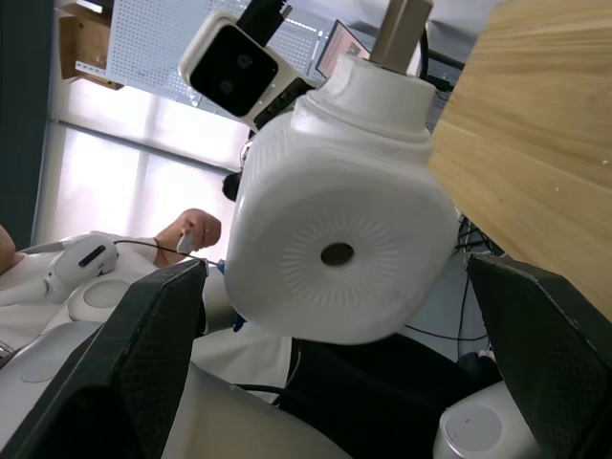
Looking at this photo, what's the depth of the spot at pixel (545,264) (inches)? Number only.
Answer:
12.8
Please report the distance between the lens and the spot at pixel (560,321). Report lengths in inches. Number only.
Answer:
2.6
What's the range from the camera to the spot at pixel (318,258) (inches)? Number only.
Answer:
3.7
